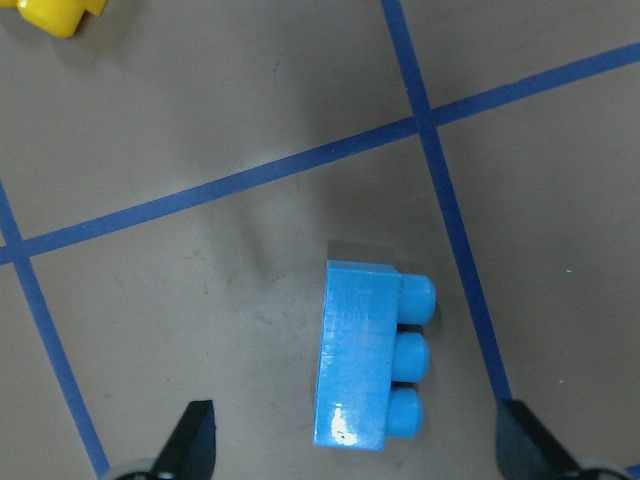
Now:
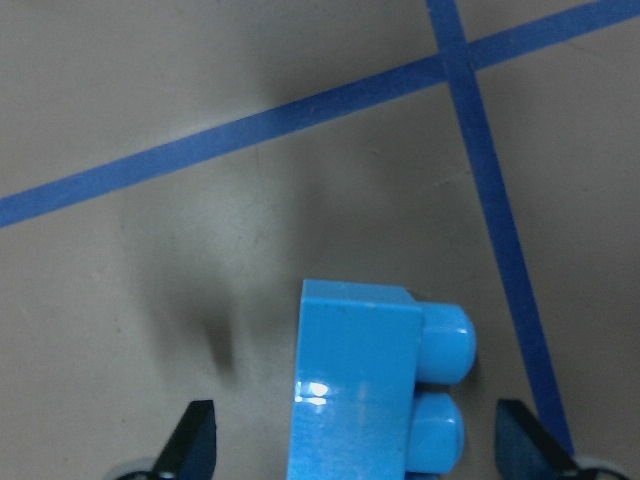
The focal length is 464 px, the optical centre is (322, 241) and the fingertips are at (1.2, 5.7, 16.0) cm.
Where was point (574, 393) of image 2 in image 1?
[506, 335]
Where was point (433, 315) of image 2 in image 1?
[409, 280]
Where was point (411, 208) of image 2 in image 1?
[396, 214]
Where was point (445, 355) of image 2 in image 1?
[416, 305]
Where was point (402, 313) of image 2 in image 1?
[389, 278]
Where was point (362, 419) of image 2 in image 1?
[365, 344]
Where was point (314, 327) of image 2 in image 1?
[335, 286]
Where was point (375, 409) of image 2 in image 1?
[373, 337]
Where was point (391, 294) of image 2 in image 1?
[383, 268]
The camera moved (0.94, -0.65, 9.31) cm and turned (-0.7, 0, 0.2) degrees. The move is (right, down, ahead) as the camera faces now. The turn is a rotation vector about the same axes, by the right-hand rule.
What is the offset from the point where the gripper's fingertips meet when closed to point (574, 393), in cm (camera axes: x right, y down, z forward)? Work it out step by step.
Match in image 1: (506, 335)
Lens distortion: small
Corrected for the turn = (506, 335) rotated by (0.7, 0, -0.2) degrees = (506, 328)
Shift in x = 506 - 574 = -68 px
Pixels from centre = 506 - 322 = 184 px
Depth = (focal length · move right - pixels from centre · move ahead) / shift = (464 · 0.94 - 184 · 9.31) / (-68) = (436.16 - 1713.04) / (-68) = -1276.88 / (-68) = 18.8 cm
Right of the camera = (x - centre x) · depth / focal length = (574 - 322) · 18.8 / 464 = 10.2 cm
Down from the camera = (y - centre y) · depth / focal length = (393 - 241) · 18.8 / 464 = 6.2 cm
Offset = (right, down, depth) - fingertips = (10.2, 6.2, 18.8) - (1.2, 5.7, 16.0) = (9.0, 0.5, 2.8) cm
Between the fingers? no
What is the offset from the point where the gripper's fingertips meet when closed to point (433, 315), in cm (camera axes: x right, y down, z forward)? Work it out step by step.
Match in image 1: (409, 280)
Lens distortion: small
Corrected for the turn = (409, 280) rotated by (0.7, 0, -0.2) degrees = (409, 274)
Shift in y = 274 - 315 = -41 px
Pixels from centre = 274 - 241 = 33 px
Depth = (focal length · move down - pixels from centre · move ahead) / shift = (464 · (-0.65) - 33 · 9.31) / (-41) = (-301.6 - 307.23) / (-41) = -608.83 / (-41) = 14.8 cm
Right of the camera = (x - centre x) · depth / focal length = (433 - 322) · 14.8 / 464 = 3.5 cm
Down from the camera = (y - centre y) · depth / focal length = (315 - 241) · 14.8 / 464 = 2.4 cm
Offset = (right, down, depth) - fingertips = (3.5, 2.4, 14.8) - (1.2, 5.7, 16.0) = (2.3, -3.3, -1.2) cm
Between the fingers? no
